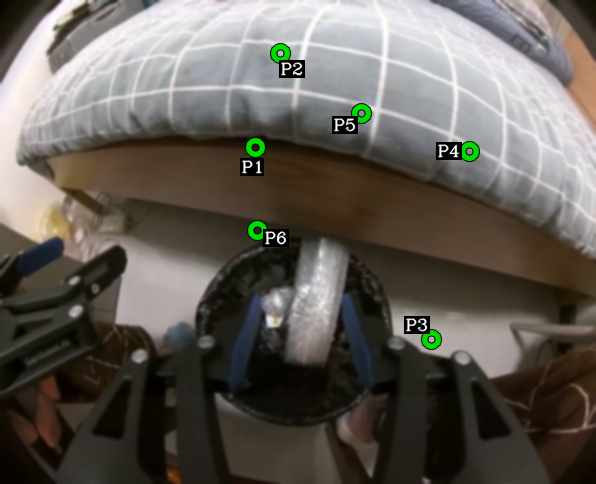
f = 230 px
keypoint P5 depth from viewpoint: 11.7 cm
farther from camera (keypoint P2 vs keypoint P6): keypoint P6
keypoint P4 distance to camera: 11.3 cm
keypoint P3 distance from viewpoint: 51.8 cm
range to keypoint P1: 18.9 cm
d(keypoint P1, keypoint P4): 17.1 cm
